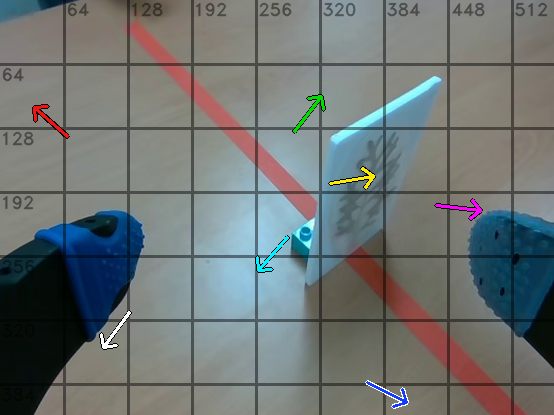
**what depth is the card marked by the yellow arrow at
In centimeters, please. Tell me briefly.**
It's about 26.5 cm away.

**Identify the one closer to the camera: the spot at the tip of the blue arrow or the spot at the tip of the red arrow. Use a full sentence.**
The spot at the tip of the blue arrow is nearer the lens.

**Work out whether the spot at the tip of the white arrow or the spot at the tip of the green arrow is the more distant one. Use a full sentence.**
The spot at the tip of the green arrow is further away.

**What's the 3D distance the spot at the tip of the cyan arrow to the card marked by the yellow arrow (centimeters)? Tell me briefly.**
It comes to 12.0 cm.

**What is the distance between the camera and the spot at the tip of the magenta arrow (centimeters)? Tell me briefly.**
That's 36.7 cm.

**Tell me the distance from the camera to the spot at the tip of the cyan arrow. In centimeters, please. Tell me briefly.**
About 32.7 cm.

